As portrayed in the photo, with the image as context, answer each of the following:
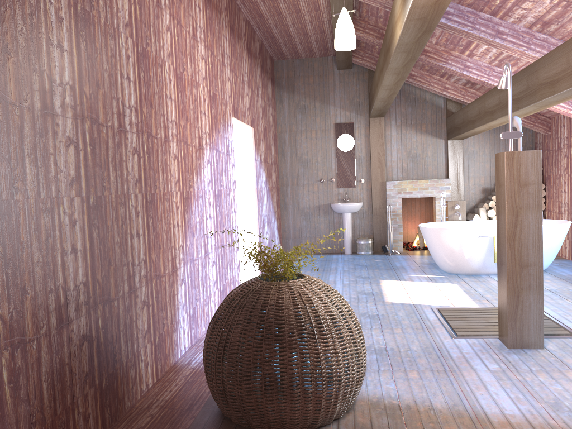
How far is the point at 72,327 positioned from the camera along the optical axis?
2.43 m

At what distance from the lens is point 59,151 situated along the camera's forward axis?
7.76 ft

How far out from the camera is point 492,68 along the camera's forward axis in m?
6.65

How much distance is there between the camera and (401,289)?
5.95 metres

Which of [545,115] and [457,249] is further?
[545,115]

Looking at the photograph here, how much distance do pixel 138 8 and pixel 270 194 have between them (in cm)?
517

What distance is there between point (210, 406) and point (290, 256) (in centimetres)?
102

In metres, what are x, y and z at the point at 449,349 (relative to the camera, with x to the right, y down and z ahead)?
(1.25, 1.03, 3.76)

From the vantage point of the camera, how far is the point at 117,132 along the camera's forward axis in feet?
9.71

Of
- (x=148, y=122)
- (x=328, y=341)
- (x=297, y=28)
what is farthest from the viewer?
(x=297, y=28)

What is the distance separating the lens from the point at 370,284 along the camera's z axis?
6.33m

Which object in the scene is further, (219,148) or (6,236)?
(219,148)

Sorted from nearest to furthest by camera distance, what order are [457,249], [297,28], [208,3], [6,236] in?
[6,236], [208,3], [457,249], [297,28]

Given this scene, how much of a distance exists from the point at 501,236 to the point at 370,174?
5431mm

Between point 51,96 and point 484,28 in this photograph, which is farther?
point 484,28

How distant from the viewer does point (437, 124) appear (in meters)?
8.94

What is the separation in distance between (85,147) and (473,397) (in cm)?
262

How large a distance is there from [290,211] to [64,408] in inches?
283

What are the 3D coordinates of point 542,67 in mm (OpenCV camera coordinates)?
(2358, -1350, 4561)

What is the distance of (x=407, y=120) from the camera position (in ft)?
29.5

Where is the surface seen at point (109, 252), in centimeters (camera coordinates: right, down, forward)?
(-100, 22, 282)

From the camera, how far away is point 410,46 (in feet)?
14.1

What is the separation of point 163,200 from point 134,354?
1.13m
